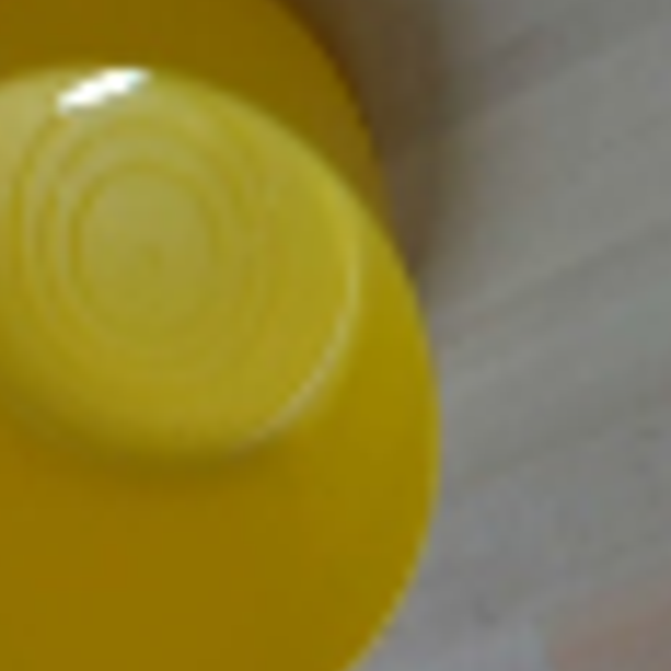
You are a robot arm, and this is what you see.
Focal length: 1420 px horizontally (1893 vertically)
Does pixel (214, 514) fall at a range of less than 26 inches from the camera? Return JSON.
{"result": true}
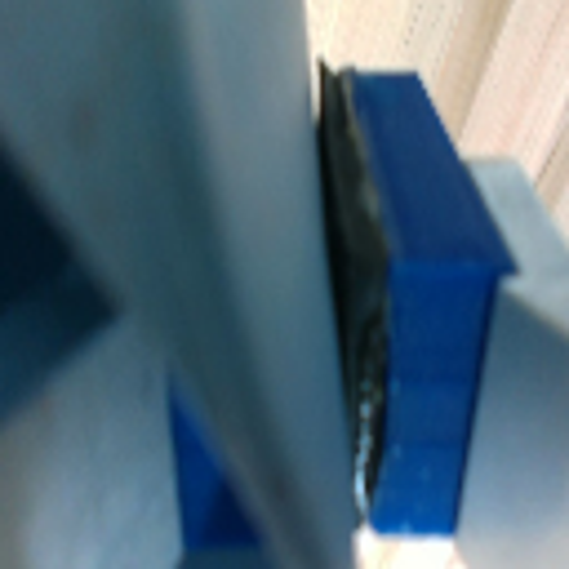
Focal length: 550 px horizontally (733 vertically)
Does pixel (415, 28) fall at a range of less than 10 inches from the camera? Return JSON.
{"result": false}
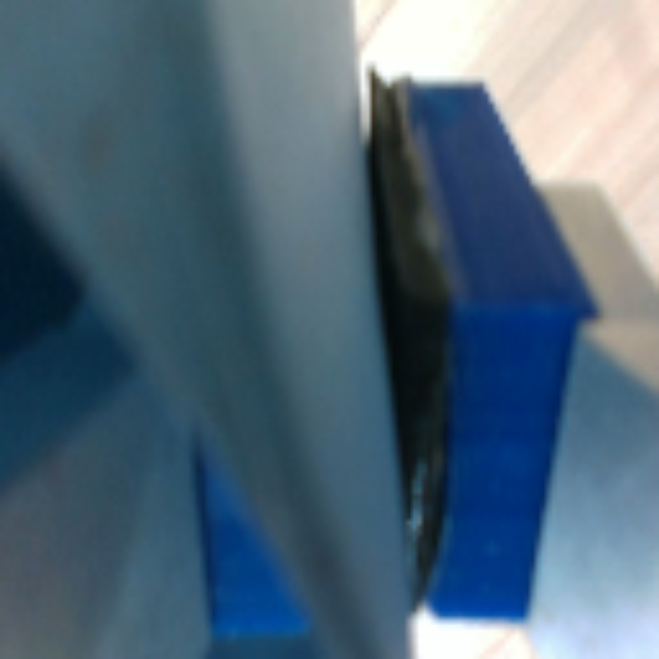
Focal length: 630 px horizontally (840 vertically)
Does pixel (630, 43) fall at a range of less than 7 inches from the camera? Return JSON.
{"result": false}
